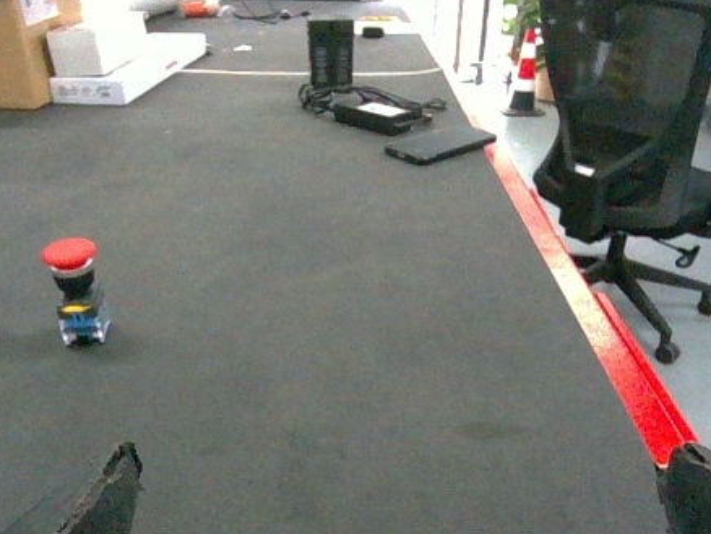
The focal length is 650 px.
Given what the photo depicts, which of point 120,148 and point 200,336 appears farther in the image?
point 120,148

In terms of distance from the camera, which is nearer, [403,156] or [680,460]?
[680,460]

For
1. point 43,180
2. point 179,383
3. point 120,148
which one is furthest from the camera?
point 120,148

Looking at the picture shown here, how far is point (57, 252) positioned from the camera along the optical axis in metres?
0.479

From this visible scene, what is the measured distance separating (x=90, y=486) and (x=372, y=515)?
0.998 feet

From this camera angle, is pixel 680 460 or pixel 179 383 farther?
pixel 179 383

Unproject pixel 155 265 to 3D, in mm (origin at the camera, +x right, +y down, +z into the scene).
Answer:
(-198, -1, 640)

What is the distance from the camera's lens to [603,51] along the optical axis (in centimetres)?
166.7

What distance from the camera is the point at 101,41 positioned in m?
1.176

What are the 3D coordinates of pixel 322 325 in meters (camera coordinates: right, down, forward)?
(-0.028, 0.050, 0.545)

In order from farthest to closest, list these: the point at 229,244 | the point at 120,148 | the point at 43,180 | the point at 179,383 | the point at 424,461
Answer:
the point at 120,148 > the point at 43,180 > the point at 229,244 > the point at 179,383 > the point at 424,461

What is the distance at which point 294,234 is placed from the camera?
71.7 centimetres

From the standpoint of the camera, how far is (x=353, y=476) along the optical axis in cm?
38.9

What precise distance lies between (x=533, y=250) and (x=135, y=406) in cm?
43.8

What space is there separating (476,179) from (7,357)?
61.6cm

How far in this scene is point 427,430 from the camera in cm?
42.9

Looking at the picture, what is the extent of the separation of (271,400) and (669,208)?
159.8cm

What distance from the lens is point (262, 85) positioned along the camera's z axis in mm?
1356

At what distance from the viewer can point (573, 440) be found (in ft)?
1.396

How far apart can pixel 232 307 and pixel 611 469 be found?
32.6 centimetres

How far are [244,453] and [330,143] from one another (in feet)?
2.221

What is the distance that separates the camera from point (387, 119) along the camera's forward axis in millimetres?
1036

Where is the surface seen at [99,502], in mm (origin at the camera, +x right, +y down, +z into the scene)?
(-33, 31, 81)
